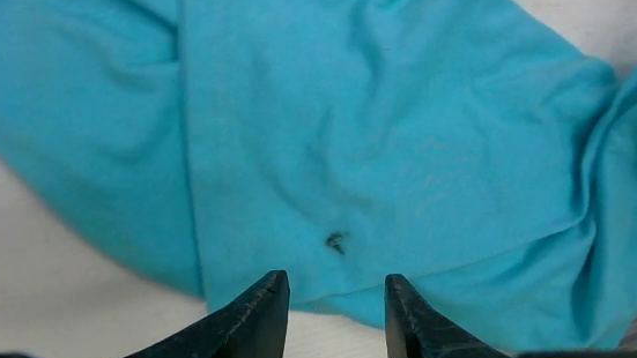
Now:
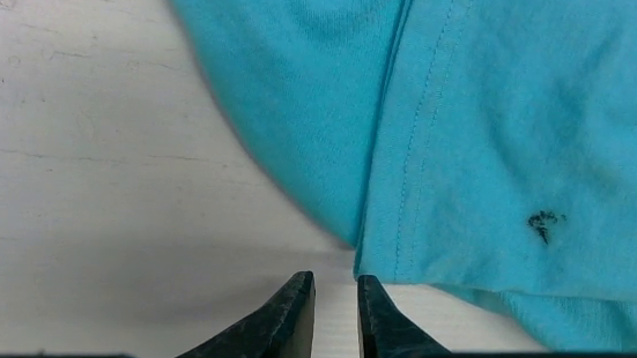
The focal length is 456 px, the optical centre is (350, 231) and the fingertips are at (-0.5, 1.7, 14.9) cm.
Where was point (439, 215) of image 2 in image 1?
[258, 257]
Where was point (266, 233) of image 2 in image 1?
[135, 306]
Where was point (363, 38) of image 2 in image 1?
[161, 155]
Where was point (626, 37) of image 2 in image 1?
[337, 109]
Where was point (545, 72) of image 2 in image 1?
[295, 143]
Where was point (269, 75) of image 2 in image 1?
[99, 199]
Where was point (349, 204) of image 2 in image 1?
[188, 269]
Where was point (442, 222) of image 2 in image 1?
[261, 262]
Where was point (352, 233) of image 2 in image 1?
[197, 289]
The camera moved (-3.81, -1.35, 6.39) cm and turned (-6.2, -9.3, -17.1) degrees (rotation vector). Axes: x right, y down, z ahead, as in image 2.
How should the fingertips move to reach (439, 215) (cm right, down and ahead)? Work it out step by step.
In image 1: (258, 257)
Lens distortion: small
Without the rotation = (258, 257) rotated by (6.2, 9.3, 17.1) degrees = (336, 191)
Parallax in x = 336 - 439 = -103 px
Pixels from centre = 336 - 350 = -14 px
Depth = (focal length × move right - pixels from centre × move ahead) / parallax = (456 × (-3.81) - (-14) × 6.39) / (-103) = (-1737.36 - (-89.46)) / (-103) = -1647.9 / (-103) = 16.0 cm
Right of the camera = (x - centre x) × depth / focal length = (439 - 350) × 16.0 / 456 = 3.1 cm
Down from the camera = (y - centre y) × depth / focal length = (215 - 231) × 16.0 / 456 = -0.6 cm
From the fingertips = (right, down, depth) - fingertips = (3.1, -0.6, 16.0) - (-0.5, 1.7, 14.9) = (3.6, -2.3, 1.1) cm
Between the fingers? no
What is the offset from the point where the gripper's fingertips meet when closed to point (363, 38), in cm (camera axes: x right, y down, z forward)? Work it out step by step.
In image 1: (161, 155)
Lens distortion: small
Without the rotation = (161, 155) rotated by (6.2, 9.3, 17.1) degrees = (274, 68)
Parallax in x = 274 - 363 = -89 px
Pixels from centre = 274 - 350 = -76 px
Depth = (focal length × move right - pixels from centre × move ahead) / parallax = (456 × (-3.81) - (-76) × 6.39) / (-89) = (-1737.36 - (-485.64)) / (-89) = -1251.72 / (-89) = 14.1 cm
Right of the camera = (x - centre x) × depth / focal length = (363 - 350) × 14.1 / 456 = 0.4 cm
Down from the camera = (y - centre y) × depth / focal length = (38 - 231) × 14.1 / 456 = -6.0 cm
From the fingertips = (right, down, depth) - fingertips = (0.4, -6.0, 14.1) - (-0.5, 1.7, 14.9) = (0.9, -7.7, -0.8) cm
Between the fingers? no
